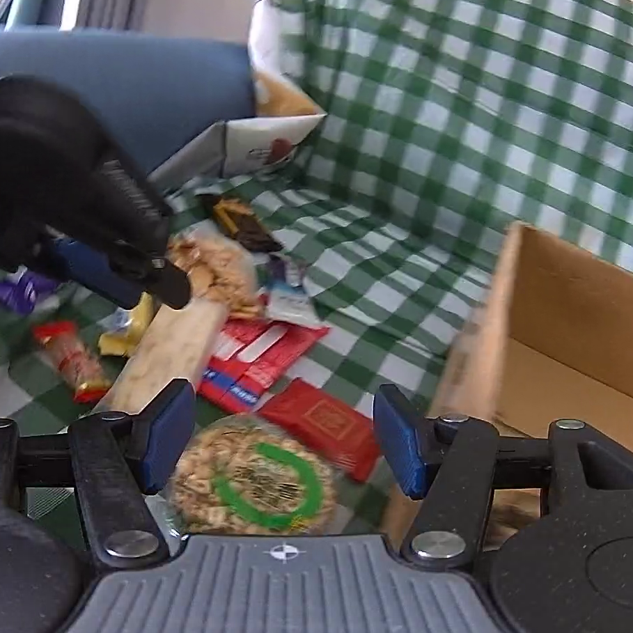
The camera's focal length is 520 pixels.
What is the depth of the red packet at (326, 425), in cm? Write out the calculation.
Physical size ≈ 8.5 cm
Edges: (279, 393), (377, 459)
Size in the image = √((377 - 279)² + (459 - 393)²) = 118 px
Depth = focal length × physical size / size in the image = 520 × 8.5 / 118 = 37.5 cm
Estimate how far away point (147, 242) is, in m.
0.180
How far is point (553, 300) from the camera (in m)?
0.409
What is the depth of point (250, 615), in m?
0.046
